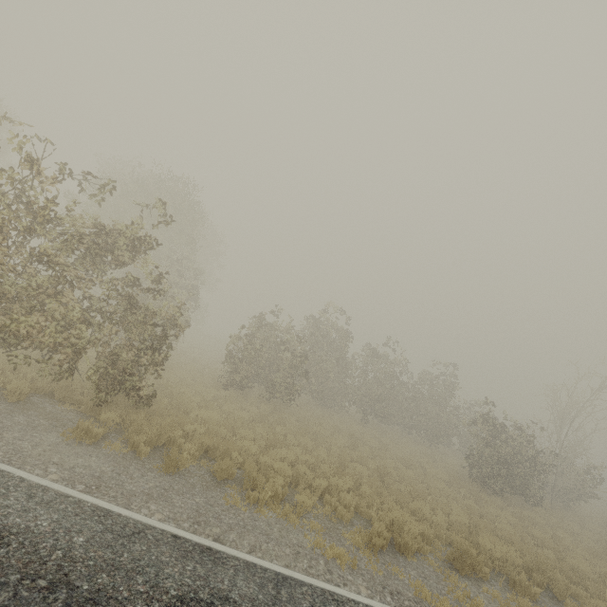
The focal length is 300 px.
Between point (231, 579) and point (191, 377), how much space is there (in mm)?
12925

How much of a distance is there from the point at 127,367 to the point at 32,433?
2220 millimetres

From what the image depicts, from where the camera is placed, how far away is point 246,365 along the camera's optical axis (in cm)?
1706

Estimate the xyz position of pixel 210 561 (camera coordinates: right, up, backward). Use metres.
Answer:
(-1.43, -3.95, -4.65)

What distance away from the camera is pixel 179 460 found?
764 cm

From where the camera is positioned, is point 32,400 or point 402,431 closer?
point 32,400

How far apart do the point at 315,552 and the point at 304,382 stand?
1466 centimetres

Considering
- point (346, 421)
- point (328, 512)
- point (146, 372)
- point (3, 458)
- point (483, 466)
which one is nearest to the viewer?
point (3, 458)

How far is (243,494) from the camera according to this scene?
725 centimetres

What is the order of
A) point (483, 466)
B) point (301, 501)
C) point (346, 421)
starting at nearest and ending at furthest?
point (301, 501)
point (483, 466)
point (346, 421)

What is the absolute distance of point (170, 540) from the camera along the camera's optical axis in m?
4.77

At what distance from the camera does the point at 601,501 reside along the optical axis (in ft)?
108

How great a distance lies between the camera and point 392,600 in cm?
557

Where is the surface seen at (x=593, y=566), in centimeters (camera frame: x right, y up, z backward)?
(1034, -940, -1084)

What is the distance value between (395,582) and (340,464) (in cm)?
598

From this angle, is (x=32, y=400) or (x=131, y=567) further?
(x=32, y=400)

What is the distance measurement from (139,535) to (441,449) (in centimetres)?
2729

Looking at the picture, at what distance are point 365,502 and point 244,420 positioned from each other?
546 cm

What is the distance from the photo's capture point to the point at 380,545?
22.3 ft

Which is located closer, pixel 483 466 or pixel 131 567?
pixel 131 567

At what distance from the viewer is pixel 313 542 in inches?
252

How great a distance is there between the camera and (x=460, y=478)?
1750 cm
